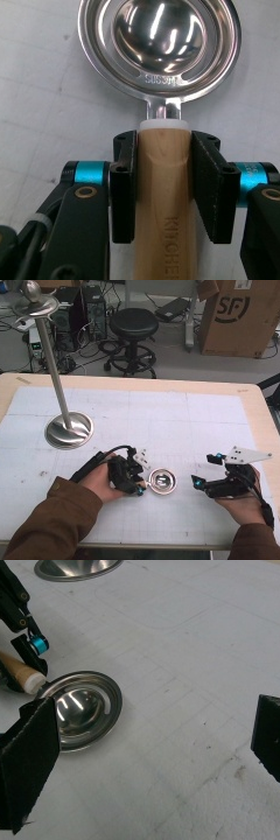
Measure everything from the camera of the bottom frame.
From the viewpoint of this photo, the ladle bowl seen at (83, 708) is 0.190 m away.
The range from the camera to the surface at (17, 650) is 0.211 m.
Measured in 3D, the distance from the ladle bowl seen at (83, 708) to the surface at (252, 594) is 0.249 m.
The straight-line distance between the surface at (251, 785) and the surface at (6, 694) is 0.203 m.
